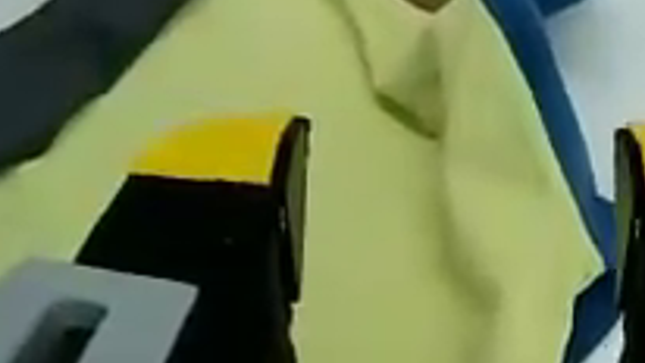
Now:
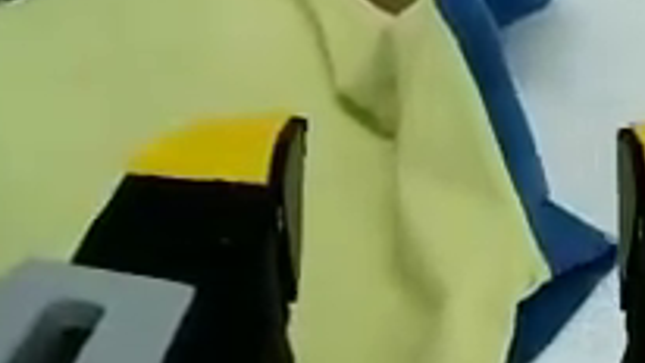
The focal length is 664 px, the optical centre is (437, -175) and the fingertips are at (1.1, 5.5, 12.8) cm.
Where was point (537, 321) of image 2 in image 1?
[591, 315]
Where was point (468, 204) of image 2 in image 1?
[520, 200]
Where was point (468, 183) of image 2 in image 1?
[519, 178]
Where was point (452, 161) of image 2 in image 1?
[502, 156]
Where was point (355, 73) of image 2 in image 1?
[393, 70]
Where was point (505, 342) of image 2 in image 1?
[563, 338]
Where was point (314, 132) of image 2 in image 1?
[326, 132]
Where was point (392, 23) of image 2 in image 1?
[431, 19]
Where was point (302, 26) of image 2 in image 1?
[336, 24]
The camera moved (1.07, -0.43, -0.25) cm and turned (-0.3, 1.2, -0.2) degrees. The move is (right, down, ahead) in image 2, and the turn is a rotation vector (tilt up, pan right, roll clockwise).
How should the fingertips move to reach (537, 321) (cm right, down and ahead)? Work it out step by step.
Match in image 1: (591, 315)
Lens distortion: too large to triangulate
Depth by eye ≈ 17.5 cm
Right of the camera ≈ 3.3 cm
Down from the camera ≈ 16.6 cm
Offset = (right, down, depth) - fingertips = (3.3, 16.6, 17.5) - (1.1, 5.5, 12.8) = (2.2, 11.1, 4.7) cm
Would the fingertips close on that exact spot? no
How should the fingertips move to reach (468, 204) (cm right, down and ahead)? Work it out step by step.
Match in image 1: (520, 200)
Lens distortion: too large to triangulate
Depth by eye ≈ 21.3 cm
Right of the camera ≈ 1.1 cm
Down from the camera ≈ 13.8 cm
Offset = (right, down, depth) - fingertips = (1.1, 13.8, 21.3) - (1.1, 5.5, 12.8) = (0.0, 8.3, 8.5) cm
Would the fingertips close on that exact spot? no
